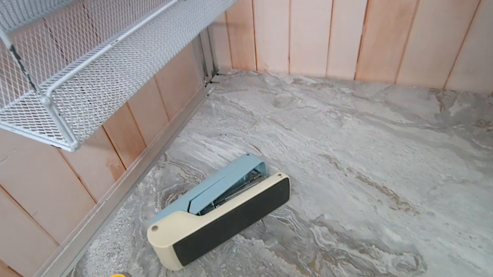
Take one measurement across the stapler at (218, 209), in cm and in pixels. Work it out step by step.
Real size ≈ 6.3 cm
Edges: (201, 183), (235, 235)
Apparent size = √((235 − 201)² + (235 − 183)²) = 62 px
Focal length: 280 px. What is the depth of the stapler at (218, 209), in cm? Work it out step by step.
Distance from the camera = focal length × real size ÷ apparent size = 280 × 6.3 ÷ 62 = 28.5 cm
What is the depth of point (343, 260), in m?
0.26
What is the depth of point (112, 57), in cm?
22.8
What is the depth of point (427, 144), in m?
0.35
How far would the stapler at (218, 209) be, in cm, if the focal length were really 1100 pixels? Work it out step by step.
Distance from the camera = focal length × real size ÷ apparent size = 1100 × 6.3 ÷ 62 = 111.8 cm
